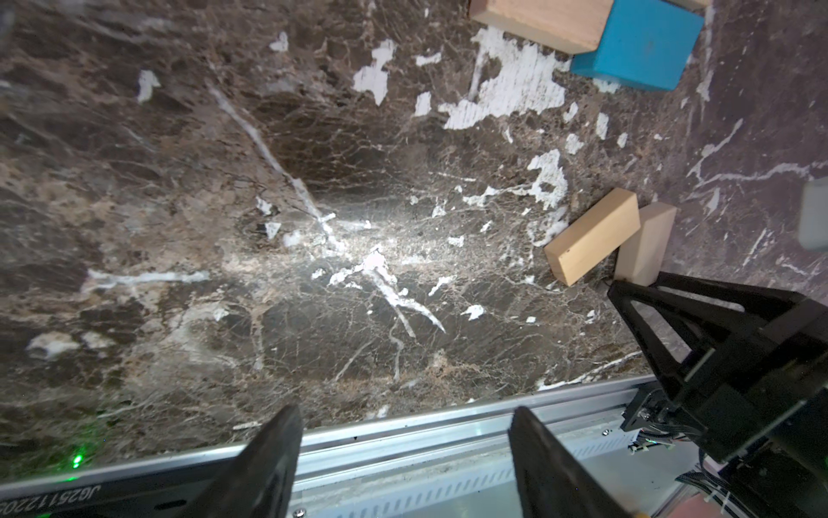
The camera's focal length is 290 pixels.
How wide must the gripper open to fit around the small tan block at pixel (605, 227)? Probably around 3.2 cm.
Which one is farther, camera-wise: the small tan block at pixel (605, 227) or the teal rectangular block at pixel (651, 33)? The small tan block is more distant.
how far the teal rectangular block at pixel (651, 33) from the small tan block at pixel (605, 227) About 9.4 cm apart.
